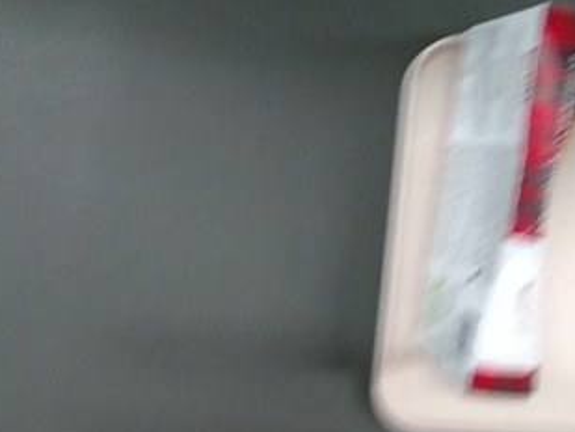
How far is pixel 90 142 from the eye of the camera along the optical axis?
457mm

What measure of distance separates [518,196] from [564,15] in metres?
0.09

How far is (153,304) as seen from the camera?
0.47 meters

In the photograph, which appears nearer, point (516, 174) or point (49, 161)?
point (516, 174)

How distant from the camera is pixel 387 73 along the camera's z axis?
0.49 m

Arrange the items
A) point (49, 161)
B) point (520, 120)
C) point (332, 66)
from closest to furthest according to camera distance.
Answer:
point (520, 120)
point (49, 161)
point (332, 66)

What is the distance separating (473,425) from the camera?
1.670 ft

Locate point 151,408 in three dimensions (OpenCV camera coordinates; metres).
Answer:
(-0.091, 0.130, 0.471)

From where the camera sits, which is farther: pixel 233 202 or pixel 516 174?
pixel 233 202

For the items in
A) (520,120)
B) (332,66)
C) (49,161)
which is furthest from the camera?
(332,66)

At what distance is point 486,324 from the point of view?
1.419 feet

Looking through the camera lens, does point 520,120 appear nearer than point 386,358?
Yes

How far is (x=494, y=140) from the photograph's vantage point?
0.44 metres

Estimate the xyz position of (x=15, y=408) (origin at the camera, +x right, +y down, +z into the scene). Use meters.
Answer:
(-0.181, 0.128, 0.456)

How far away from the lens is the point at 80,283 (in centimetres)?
45.9

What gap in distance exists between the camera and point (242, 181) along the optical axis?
47.7cm

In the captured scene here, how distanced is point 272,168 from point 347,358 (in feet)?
0.45

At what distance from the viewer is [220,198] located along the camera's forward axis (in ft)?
1.56

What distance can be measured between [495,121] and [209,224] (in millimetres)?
183

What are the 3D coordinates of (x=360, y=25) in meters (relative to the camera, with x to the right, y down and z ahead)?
(0.045, -0.123, 0.488)

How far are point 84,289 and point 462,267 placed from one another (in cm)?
24.1

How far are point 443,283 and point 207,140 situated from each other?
0.587 ft

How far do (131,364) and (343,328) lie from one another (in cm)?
14.5
